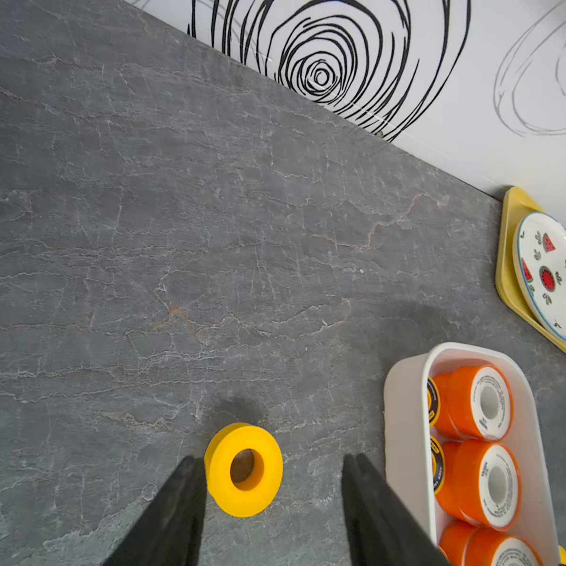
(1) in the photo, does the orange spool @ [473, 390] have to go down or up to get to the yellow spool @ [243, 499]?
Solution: Down
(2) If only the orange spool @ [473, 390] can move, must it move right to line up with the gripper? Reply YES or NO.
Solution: NO
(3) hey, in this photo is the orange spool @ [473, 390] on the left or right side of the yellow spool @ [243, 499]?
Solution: Right
